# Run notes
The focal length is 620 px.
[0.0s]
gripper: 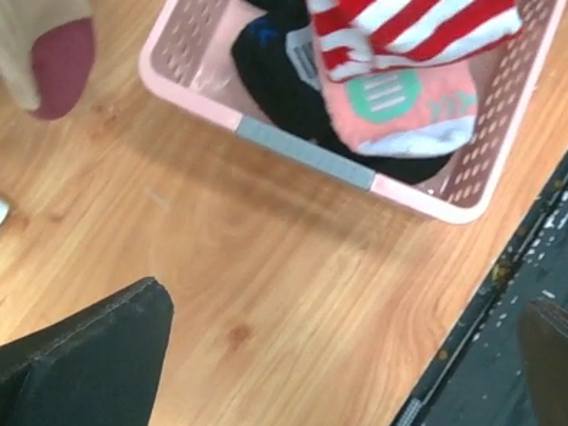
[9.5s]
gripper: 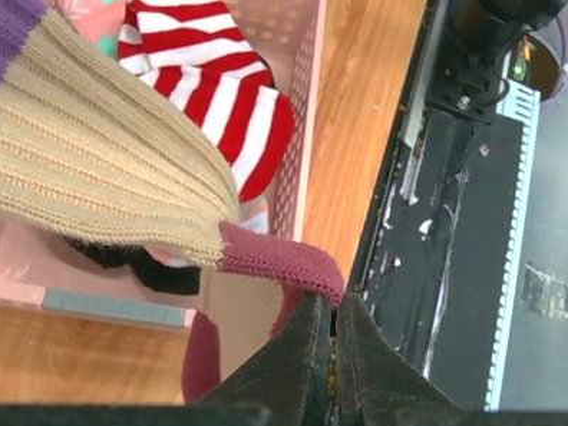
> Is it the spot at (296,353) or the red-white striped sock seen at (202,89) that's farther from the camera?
The red-white striped sock seen at (202,89)
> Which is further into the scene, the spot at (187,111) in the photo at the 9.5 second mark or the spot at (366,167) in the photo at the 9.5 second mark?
The spot at (366,167) in the photo at the 9.5 second mark
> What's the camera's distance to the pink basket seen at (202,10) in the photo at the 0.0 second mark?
39.9 cm
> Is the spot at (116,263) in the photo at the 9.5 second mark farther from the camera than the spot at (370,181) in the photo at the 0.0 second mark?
Yes
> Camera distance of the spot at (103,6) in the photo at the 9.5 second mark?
47.4 cm
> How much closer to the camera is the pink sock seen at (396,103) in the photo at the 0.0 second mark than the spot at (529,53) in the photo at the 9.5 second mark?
26.1 cm
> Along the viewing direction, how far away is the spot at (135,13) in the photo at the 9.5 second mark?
45.5 cm
